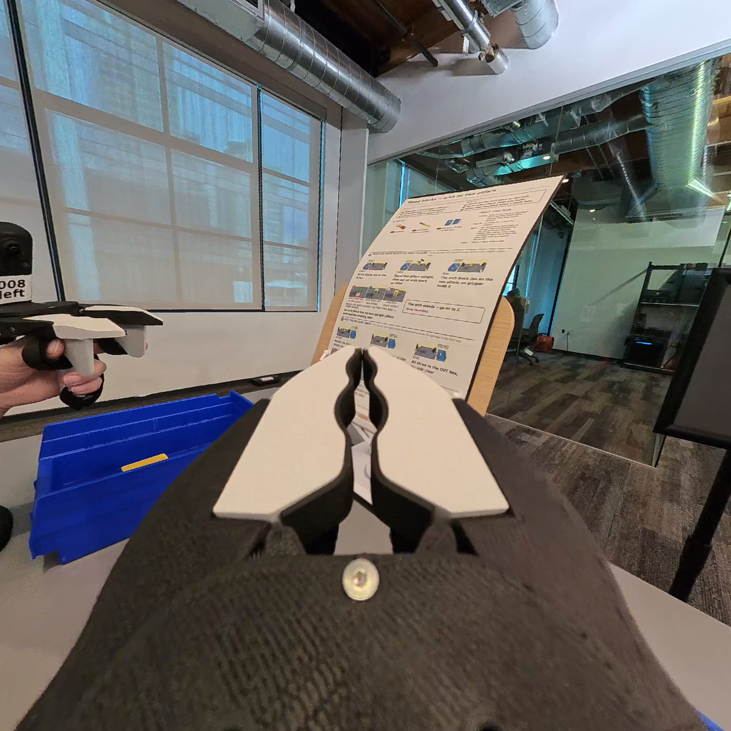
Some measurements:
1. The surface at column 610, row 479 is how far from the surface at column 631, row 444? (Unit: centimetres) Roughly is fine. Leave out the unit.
78
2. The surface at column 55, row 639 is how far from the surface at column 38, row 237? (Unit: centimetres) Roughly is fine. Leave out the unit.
289
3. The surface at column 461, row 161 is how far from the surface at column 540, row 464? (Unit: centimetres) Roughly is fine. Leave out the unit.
382
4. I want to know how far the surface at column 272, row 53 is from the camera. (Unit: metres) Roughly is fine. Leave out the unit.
2.25
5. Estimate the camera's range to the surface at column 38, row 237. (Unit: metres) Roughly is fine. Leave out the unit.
2.10
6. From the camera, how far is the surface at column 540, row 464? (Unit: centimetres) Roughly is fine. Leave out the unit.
204
